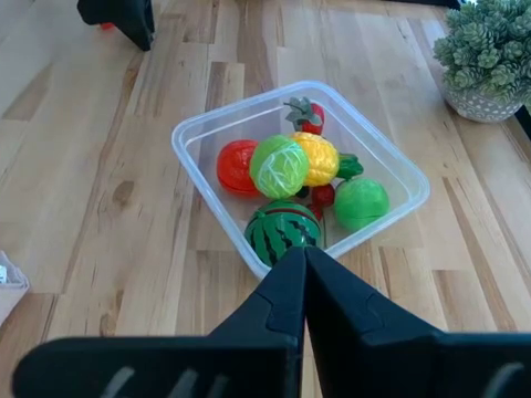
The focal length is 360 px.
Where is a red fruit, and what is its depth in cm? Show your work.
Pixel: (238, 150)
Endpoints: (237, 140), (237, 194)
Size in pixels = 194 - 140 = 54 px
Physical size ≈ 5.1 cm
Distance = focal length · physical size / size in pixels = 360 · 5.1 / 54 = 34.0 cm
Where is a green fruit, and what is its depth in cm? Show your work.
Pixel: (361, 205)
Endpoints: (336, 213), (383, 189)
Size in pixels = √((383 - 336)² + (213 - 189)²) = 53 px
Physical size ≈ 4.8 cm
Distance = focal length · physical size / size in pixels = 360 · 4.8 / 53 = 32.6 cm
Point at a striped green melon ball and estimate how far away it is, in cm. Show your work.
Pixel: (280, 159)
Endpoints: (267, 195), (290, 138)
Size in pixels = √((290 - 267)² + (195 - 138)²) = 61 px
Physical size ≈ 5.1 cm
Distance = focal length · physical size / size in pixels = 360 · 5.1 / 61 = 30.1 cm
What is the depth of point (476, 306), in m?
0.328
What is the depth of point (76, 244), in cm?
32.0
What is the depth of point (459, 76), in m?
0.420
